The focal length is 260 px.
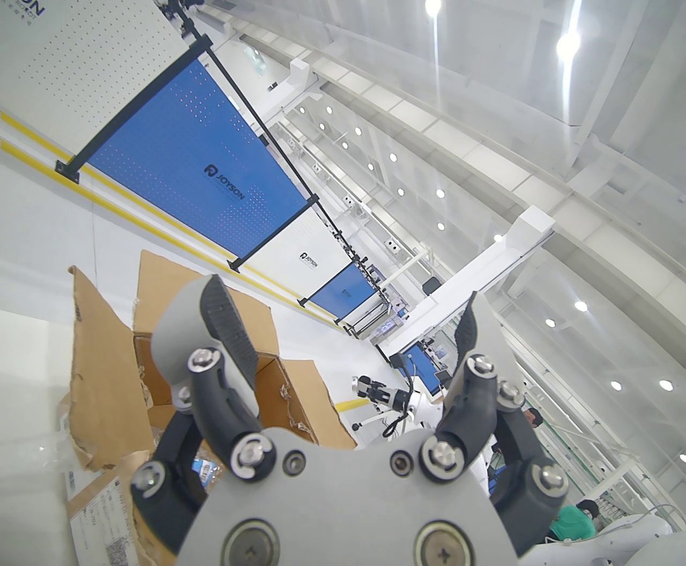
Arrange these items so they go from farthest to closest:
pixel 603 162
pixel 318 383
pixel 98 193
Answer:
pixel 603 162, pixel 98 193, pixel 318 383

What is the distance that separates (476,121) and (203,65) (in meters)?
8.525

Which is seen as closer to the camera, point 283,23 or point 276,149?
point 276,149

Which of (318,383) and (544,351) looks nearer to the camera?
(318,383)

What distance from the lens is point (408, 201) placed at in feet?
35.552

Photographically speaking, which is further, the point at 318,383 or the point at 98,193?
the point at 98,193

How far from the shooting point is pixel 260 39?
1049.7 centimetres

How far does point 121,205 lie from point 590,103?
8.398 m

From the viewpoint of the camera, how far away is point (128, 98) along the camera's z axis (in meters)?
1.405

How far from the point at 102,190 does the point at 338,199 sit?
9.751 meters

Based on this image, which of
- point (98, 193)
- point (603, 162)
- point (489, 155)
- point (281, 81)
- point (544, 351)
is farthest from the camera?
point (281, 81)

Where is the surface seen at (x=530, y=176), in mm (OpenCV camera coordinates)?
(5021, -2967, 6907)

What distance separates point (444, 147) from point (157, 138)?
8.320 metres

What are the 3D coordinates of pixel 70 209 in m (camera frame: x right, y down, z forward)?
(-1.540, -0.403, 1.306)

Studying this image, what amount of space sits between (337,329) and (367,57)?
33.357 ft

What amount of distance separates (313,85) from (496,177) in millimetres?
9172

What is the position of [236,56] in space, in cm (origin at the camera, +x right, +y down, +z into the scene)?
(-489.5, -970.0, 1037.3)

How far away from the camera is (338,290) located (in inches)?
168.31

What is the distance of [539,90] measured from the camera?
5.720m

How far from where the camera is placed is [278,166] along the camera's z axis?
7.267 feet

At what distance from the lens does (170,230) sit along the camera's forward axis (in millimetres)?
2051

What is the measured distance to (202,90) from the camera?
5.126 ft

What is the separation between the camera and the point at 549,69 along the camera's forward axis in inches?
206.56
